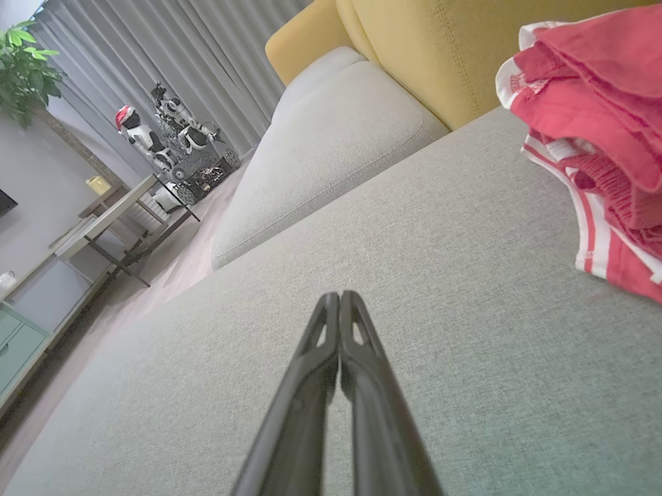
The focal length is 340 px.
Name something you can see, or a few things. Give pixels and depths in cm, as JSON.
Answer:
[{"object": "plant", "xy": [5, 69], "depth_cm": 262.7}]

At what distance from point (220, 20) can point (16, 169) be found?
214.4cm

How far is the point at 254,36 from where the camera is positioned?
3.34 m

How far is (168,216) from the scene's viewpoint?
11.563 ft

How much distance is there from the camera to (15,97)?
9.085 ft

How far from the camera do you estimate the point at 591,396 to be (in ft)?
0.48

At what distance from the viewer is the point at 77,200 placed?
300.0cm

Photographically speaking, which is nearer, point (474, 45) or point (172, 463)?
point (172, 463)

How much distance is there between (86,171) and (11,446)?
2.49m

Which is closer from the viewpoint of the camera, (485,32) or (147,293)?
(485,32)

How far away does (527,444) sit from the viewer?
0.15 metres

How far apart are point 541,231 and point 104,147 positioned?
4320 mm

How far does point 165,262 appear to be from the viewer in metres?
2.33

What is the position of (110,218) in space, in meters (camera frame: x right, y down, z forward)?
(-1.340, -0.181, 2.091)

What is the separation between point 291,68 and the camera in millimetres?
2733

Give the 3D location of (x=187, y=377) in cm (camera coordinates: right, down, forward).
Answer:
(-14.5, 13.0, 33.5)

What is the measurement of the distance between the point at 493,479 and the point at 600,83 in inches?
7.63

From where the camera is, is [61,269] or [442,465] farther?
[61,269]
